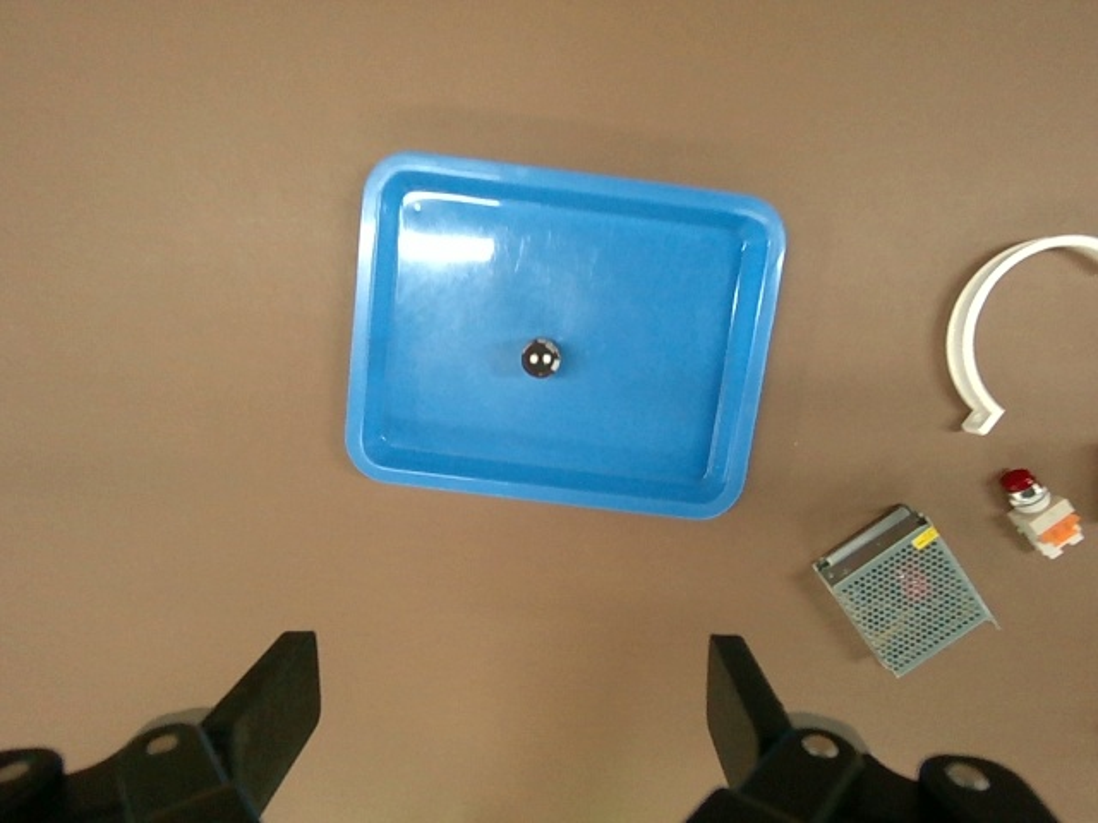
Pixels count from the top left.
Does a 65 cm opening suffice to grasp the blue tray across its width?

Yes.

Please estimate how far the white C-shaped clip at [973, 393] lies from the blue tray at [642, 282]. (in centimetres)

29.5

